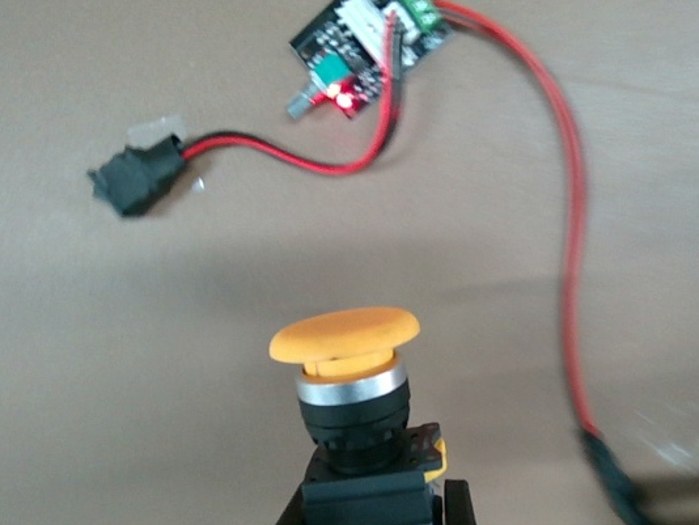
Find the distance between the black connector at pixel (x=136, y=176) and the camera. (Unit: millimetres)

194 mm, roughly.

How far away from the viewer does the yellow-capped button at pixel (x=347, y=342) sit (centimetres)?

I'd say 12.9 cm.

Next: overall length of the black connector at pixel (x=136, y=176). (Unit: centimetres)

It comes to about 3.5 cm.

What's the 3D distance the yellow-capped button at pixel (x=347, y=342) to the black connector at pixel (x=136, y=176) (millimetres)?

It comes to 127 mm.

